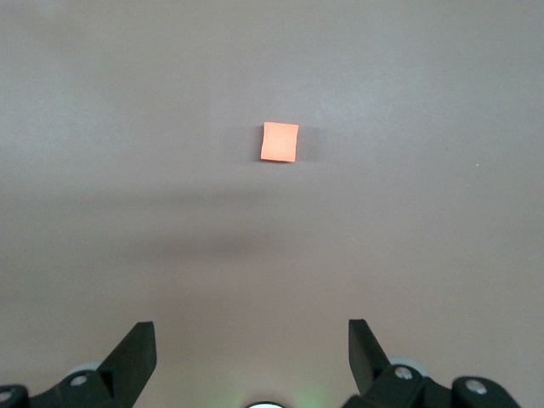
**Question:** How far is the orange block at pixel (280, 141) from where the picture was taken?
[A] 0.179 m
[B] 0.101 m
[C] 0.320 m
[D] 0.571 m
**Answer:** D

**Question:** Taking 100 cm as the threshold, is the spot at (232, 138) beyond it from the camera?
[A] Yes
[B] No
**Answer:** B

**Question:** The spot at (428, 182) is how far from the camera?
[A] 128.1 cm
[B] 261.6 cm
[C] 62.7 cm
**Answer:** C

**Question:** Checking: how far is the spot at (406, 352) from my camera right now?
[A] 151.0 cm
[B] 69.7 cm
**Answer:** B

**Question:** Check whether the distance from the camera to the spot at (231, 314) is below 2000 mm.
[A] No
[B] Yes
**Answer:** B

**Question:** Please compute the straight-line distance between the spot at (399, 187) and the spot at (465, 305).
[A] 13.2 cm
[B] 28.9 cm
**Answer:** B

